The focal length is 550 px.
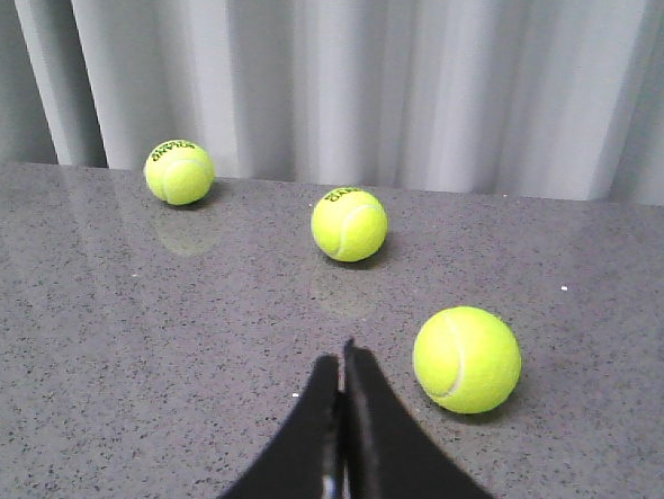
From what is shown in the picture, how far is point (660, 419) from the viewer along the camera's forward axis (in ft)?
1.187

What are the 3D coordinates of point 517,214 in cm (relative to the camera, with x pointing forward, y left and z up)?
(58.6, -19.6, 3.7)

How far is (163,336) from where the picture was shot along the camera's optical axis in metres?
0.421

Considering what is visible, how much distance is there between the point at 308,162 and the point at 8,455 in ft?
1.411

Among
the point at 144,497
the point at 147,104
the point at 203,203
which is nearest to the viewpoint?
the point at 144,497

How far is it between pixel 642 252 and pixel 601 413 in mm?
227

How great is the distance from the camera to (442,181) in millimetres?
640

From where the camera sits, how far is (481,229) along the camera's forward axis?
1.837 ft

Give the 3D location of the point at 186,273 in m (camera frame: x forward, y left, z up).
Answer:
(0.490, 0.128, -0.021)

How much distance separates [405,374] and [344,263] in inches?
5.64

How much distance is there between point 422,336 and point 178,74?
1.411 feet

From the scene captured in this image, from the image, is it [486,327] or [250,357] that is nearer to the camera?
[486,327]

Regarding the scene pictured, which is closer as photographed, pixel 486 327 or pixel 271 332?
pixel 486 327

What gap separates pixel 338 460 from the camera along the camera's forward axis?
0.265 feet

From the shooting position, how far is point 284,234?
0.546 metres

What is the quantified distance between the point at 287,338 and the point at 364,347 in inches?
2.29

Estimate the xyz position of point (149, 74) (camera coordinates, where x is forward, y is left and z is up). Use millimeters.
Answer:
(622, 205, 195)

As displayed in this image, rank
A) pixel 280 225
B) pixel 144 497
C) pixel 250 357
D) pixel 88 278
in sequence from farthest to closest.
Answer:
pixel 280 225
pixel 88 278
pixel 250 357
pixel 144 497

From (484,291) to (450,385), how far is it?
0.156 metres

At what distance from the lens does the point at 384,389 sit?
0.096 metres

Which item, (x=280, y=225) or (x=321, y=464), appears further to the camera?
(x=280, y=225)

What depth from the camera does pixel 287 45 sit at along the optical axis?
1.942ft

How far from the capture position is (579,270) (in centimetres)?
50.2
